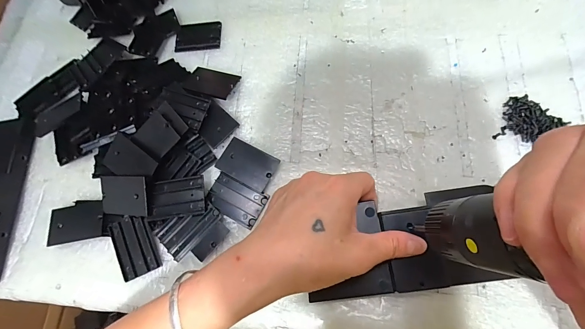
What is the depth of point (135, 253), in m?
0.263
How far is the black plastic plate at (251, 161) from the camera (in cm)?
28.2
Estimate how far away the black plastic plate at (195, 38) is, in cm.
34.3
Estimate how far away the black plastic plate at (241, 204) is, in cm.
27.4
